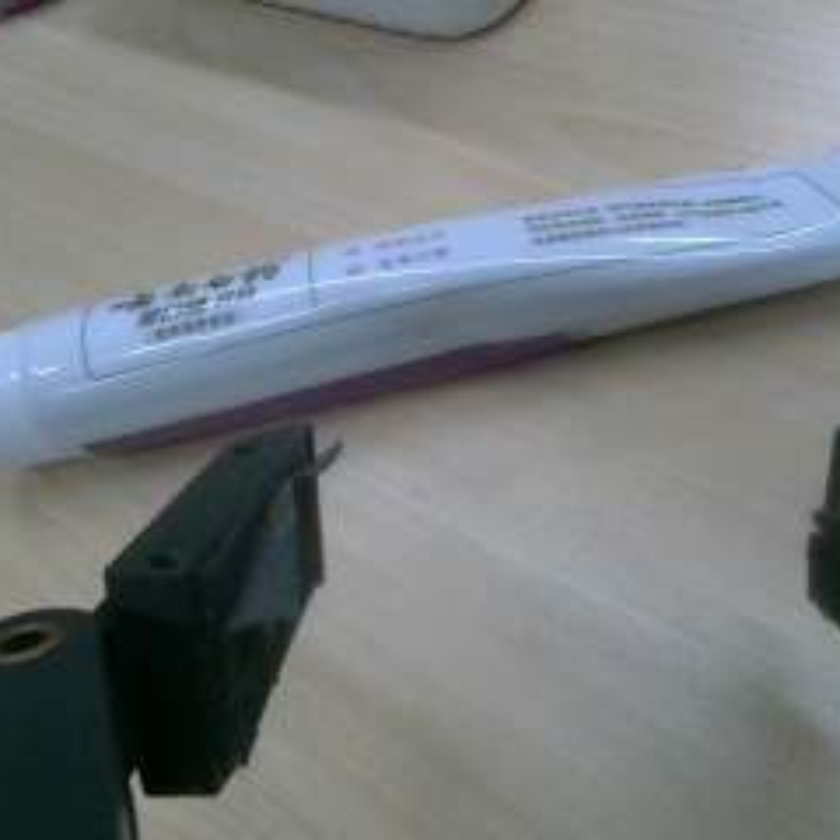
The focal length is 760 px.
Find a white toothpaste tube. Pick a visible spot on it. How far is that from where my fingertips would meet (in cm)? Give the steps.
Where the fingertips would meet: at (558, 478), depth: about 11.2 cm
White toothpaste tube: at (428, 306), depth: about 14.4 cm
Ahead = object depth - fingertip depth = 14.4 - 11.2 = 3.2 cm
Right of the fingertips: about -2.2 cm
Down from the fingertips: about -3.0 cm
Straight-line distance = sqrt(ahead^2 + right^2 + down^2) = sqrt(3.2^2 + (-2.2)^2 + (-3.0)^2) = 4.9 cm
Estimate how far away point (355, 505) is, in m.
0.152
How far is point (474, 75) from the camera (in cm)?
22.3
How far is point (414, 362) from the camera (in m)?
0.152
